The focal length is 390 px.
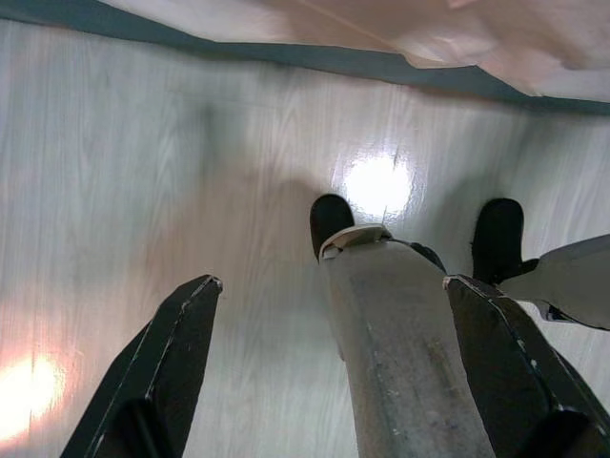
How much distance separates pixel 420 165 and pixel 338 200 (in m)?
0.144

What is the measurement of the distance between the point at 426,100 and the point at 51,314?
70.1 centimetres

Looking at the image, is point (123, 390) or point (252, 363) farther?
point (252, 363)

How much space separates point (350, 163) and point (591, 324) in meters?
0.373

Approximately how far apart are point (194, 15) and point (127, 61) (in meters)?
0.316

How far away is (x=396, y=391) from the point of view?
0.414ft

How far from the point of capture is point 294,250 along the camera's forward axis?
2.082 feet

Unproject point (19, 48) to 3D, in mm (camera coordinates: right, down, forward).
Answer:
(-433, -268, 581)

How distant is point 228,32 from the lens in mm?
357

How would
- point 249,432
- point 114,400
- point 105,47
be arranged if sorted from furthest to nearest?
point 249,432, point 105,47, point 114,400

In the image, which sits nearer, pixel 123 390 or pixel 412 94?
pixel 123 390

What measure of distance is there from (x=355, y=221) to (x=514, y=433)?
561mm

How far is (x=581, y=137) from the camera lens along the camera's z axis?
0.617m

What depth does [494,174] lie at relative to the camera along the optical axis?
62.1 centimetres

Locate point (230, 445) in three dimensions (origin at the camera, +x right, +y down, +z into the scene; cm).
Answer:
(-13.8, 38.4, 67.9)

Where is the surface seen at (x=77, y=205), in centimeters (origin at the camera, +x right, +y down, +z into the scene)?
(-36.9, -3.4, 61.8)

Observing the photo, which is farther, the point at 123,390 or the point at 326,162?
the point at 326,162

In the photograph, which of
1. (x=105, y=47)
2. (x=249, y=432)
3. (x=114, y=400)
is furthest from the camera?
(x=249, y=432)

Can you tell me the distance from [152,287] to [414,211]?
0.446 m

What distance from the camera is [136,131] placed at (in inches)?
23.87

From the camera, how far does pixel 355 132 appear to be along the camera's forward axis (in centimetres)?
60.9

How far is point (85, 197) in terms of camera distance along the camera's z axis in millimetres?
616

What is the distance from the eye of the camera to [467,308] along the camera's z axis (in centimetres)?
10.1
